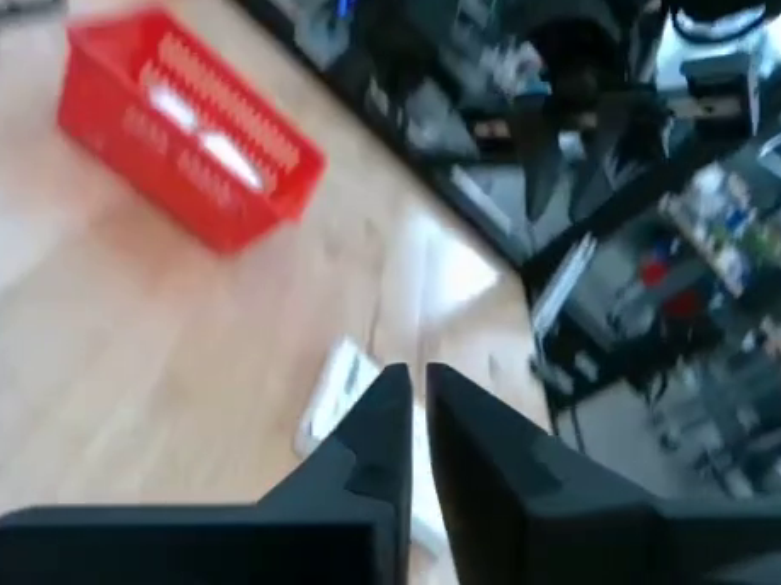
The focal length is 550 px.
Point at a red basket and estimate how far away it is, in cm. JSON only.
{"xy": [143, 63], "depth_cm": 37.2}
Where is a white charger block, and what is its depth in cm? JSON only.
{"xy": [351, 371], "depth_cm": 34.1}
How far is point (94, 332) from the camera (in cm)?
24.6
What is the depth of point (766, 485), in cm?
333.8
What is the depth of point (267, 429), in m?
0.28
